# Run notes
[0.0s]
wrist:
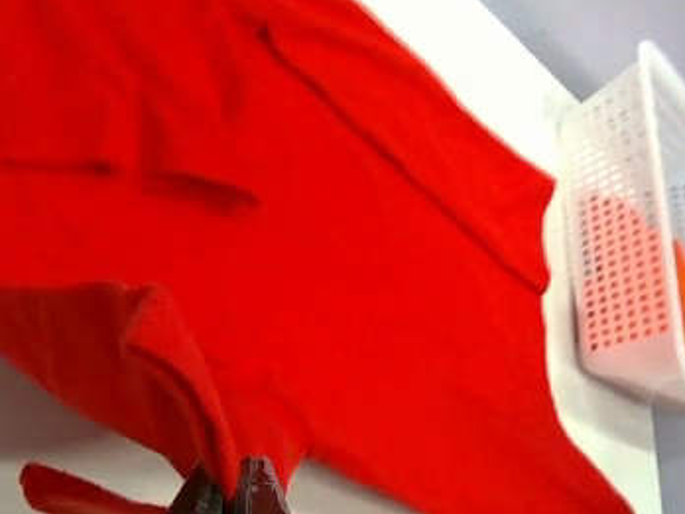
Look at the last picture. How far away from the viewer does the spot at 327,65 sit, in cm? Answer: 52.3
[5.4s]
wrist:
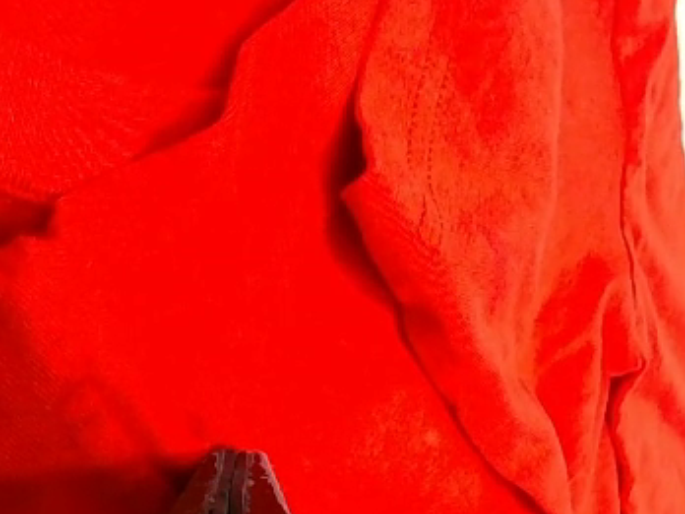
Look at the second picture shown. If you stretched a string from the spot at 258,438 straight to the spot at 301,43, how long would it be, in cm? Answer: 7.5
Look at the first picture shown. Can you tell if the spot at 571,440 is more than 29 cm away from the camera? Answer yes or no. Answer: Yes
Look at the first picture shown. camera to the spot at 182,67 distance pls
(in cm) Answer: 40.9
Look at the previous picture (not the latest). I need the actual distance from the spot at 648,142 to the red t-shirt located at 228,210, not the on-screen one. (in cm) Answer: 47.6
